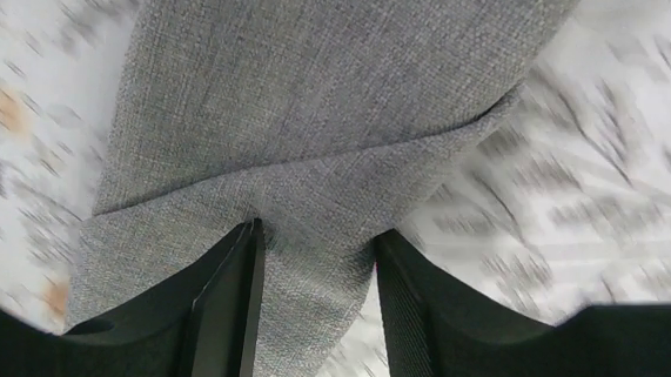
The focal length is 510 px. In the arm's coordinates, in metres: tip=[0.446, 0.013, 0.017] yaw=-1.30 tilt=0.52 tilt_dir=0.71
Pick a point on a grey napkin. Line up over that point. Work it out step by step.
Grey napkin: pixel (341, 29)
Going straight down, the gripper lands at: (316, 228)
Offset right in the picture ≈ 0.007 m
Offset up in the picture ≈ 0.057 m
Picture right, in the arm's axes = (cos(yaw), sin(yaw)) = (cos(-1.30), sin(-1.30)) = (0.267, -0.964)
Picture up, in the arm's axes = (-sin(yaw), cos(yaw)) = (0.964, 0.267)
Move = offset right · picture right + offset up · picture up = 0.007 · (0.267, -0.964) + 0.057 · (0.964, 0.267) = (0.057, 0.008) m
New position = tip + move = (0.446, 0.013) + (0.057, 0.008) = (0.503, 0.021) m
Distance to move = √(0.057² + 0.008²) = 0.058 m
Already lined up (within 0.02 m)? 0.058 ≥ 0.02, so no
